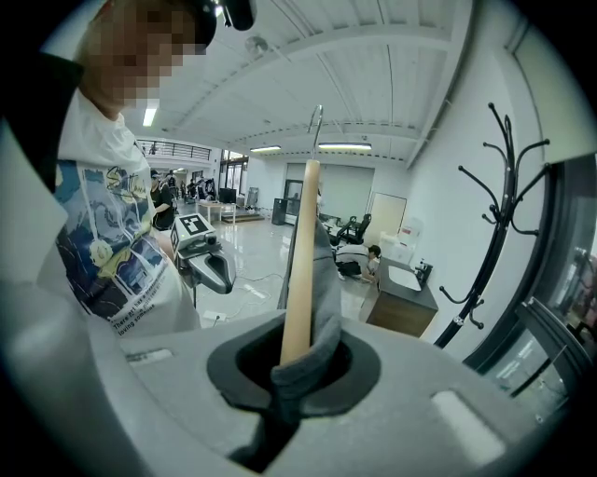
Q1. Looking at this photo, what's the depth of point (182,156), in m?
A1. 4.392 m

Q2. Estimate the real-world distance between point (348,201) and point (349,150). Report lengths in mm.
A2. 1579 mm

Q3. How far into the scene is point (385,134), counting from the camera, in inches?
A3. 79.1 in

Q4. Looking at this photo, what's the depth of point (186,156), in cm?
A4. 451.6 cm

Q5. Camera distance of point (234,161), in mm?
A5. 5247 mm

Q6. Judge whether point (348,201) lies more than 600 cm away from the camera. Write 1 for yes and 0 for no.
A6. 0

